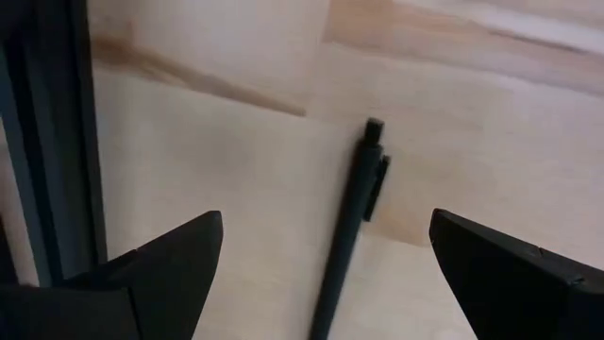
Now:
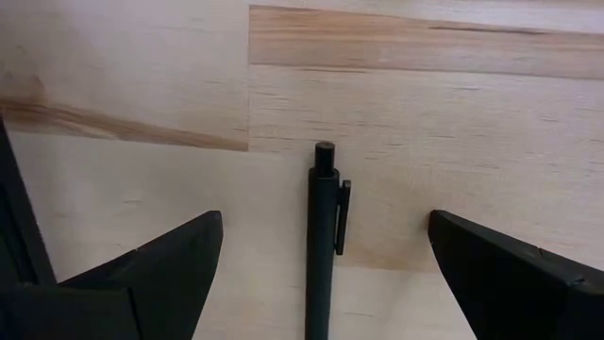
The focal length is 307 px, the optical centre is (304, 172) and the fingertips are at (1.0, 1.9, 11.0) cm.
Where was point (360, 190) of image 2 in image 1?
[397, 165]
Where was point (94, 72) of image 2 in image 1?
[182, 25]
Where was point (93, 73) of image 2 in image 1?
[181, 26]
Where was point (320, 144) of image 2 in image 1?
[372, 119]
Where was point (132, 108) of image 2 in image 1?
[207, 62]
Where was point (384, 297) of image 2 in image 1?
[399, 268]
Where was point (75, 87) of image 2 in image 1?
[161, 36]
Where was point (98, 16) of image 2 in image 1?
out of view
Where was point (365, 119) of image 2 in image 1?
[415, 103]
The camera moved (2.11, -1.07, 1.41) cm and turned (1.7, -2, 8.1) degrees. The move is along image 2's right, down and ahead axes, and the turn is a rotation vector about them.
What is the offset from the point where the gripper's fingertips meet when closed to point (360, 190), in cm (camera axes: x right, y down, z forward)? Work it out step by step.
In image 1: (397, 165)
Lens distortion: small
Corrected for the turn = (397, 165) rotated by (-1.7, 2, -8.1) degrees = (407, 160)
Shift in x = 407 − 360 = 47 px
Pixels from centre = 407 − 304 = 103 px
Depth = (focal length × move right − pixels from centre × move ahead) ÷ shift = (307 × 2.11 − 103 × 1.41) ÷ 47 = (647.77 − 145.23) ÷ 47 = 502.54 ÷ 47 = 10.7 cm
Right of the camera = (x − centre x) × depth ÷ focal length = (360 − 304) × 10.7 ÷ 307 = 2.0 cm
Down from the camera = (y − centre y) × depth ÷ focal length = (190 − 172) × 10.7 ÷ 307 = 0.6 cm
Offset = (right, down, depth) − fingertips = (2.0, 0.6, 10.7) − (1.0, 1.9, 11.0) = (1.0, -1.3, -0.3) cm
Between the fingers? maybe
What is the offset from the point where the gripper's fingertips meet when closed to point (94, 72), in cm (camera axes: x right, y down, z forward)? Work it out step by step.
In image 1: (182, 25)
Lens distortion: small
Corrected for the turn = (182, 25) rotated by (-1.7, 2, -8.1) degrees = (177, 55)
Shift in x = 177 − 94 = 83 px
Pixels from centre = 177 − 304 = -127 px
Depth = (focal length × move right − pixels from centre × move ahead) ÷ shift = (307 × 2.11 − (-127) × 1.41) ÷ 83 = (647.77 − (-179.07)) ÷ 83 = 826.84 ÷ 83 = 10.0 cm
Right of the camera = (x − centre x) × depth ÷ focal length = (94 − 304) × 10.0 ÷ 307 = -6.8 cm
Down from the camera = (y − centre y) × depth ÷ focal length = (72 − 172) × 10.0 ÷ 307 = -3.3 cm
Offset = (right, down, depth) − fingertips = (-6.8, -3.3, 10.0) − (1.0, 1.9, 11.0) = (-7.8, -5.2, -1.0) cm
Between the fingers? no
